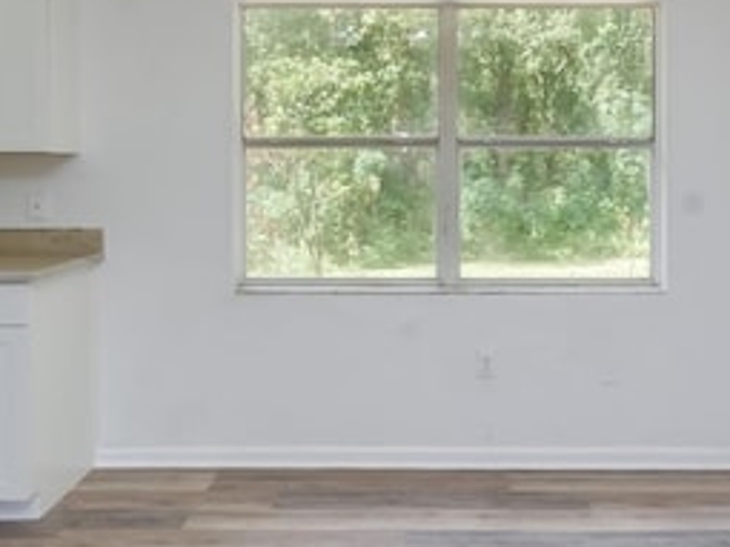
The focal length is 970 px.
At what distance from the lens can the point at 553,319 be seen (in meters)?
4.21

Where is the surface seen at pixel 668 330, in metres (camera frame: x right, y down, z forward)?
(1.32, 0.24, 4.20)

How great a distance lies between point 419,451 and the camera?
4266 millimetres

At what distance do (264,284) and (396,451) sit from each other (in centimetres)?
92

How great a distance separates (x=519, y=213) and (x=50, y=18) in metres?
2.14

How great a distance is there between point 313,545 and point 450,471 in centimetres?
99

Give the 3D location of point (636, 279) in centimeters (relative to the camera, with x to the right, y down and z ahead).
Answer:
(121, 2, 429)

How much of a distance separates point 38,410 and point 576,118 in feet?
8.28

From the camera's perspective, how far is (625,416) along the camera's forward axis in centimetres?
423

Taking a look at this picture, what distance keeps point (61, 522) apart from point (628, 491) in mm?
2183

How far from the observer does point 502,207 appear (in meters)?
4.28

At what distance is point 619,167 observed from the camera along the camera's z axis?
13.9 ft

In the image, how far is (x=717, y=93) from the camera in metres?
4.09

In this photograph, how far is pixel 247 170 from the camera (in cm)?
430

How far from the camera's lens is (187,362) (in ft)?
14.0

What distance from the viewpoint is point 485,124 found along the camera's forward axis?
4245 mm

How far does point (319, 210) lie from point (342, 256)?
23 centimetres

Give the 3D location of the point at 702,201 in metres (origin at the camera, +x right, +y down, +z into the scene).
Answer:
(1.47, -0.32, 4.14)
